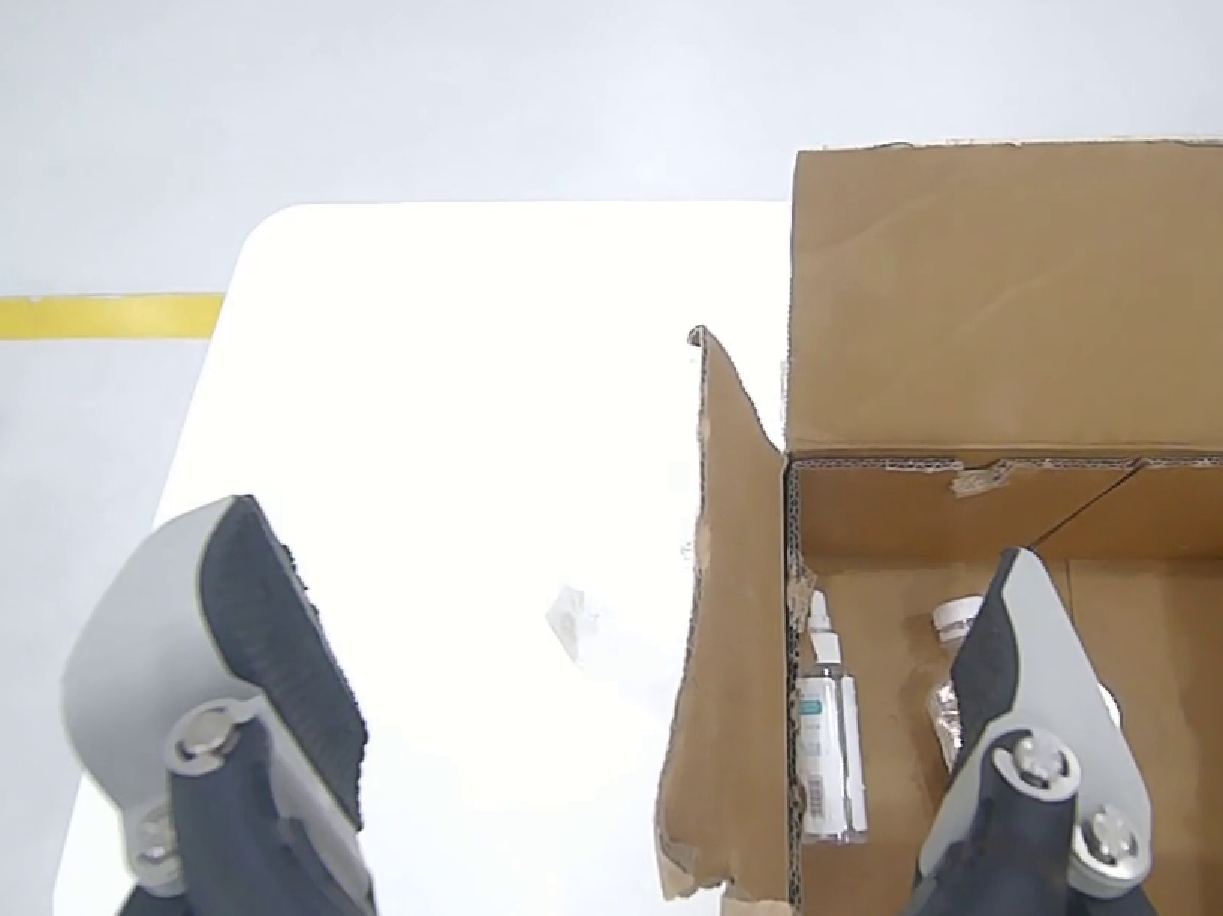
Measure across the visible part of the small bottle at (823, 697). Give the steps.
Actual span ≈ 14.3 cm
Opposite edges: (814, 590), (836, 843)
Span in pixels = √((836 − 814)² + (843 − 590)²) = 254 px
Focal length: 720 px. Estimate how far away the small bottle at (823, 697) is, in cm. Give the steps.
Depth = focal length × actual span ÷ span in pixels = 720 × 14.3 ÷ 254 = 40.5 cm
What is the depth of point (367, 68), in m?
1.48
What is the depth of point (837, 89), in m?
1.33
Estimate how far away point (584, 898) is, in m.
0.42
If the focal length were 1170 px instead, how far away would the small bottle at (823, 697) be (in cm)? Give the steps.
Depth = focal length × actual span ÷ span in pixels = 1170 × 14.3 ÷ 254 = 65.9 cm
